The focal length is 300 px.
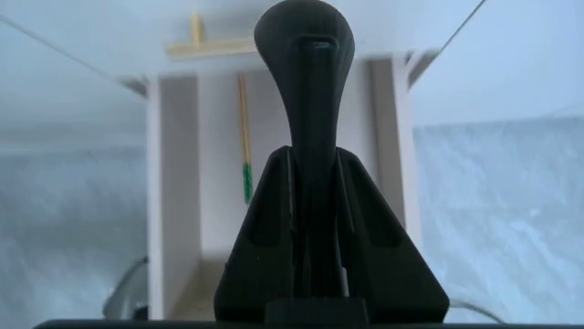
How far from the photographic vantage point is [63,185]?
1022mm

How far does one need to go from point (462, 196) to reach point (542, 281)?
1.028 feet

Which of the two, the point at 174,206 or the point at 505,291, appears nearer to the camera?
the point at 174,206

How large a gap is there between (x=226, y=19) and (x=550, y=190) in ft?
3.326

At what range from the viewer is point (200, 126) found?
1.740 feet

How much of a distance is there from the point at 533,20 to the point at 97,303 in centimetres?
125.5

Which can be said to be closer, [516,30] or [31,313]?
[516,30]

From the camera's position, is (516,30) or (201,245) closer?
(516,30)

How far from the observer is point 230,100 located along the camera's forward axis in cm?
53.8

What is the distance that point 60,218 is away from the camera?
1.017m

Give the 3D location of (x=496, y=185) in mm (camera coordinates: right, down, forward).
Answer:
(600, 57, 851)

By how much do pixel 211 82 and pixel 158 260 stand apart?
30.7 centimetres

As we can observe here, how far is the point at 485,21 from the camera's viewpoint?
225mm

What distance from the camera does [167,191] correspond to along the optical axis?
1.378ft

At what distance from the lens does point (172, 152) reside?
0.437 meters

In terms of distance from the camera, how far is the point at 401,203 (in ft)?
1.290

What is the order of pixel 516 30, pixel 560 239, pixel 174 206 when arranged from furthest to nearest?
1. pixel 560 239
2. pixel 174 206
3. pixel 516 30

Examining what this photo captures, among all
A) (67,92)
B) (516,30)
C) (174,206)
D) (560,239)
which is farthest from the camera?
(560,239)

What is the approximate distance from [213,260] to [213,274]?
0.025 metres

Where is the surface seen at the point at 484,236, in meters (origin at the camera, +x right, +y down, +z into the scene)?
(0.559, 0.203, 0.841)

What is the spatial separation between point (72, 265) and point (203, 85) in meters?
0.892

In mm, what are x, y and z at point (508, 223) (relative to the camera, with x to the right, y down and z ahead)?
(624, 165, 836)

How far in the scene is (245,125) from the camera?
53.4 centimetres
